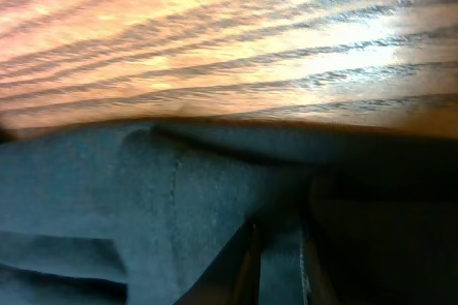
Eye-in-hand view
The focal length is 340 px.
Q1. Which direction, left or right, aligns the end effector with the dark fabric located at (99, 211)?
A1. left

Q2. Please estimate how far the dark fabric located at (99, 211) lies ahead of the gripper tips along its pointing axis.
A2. ~2.5 centimeters

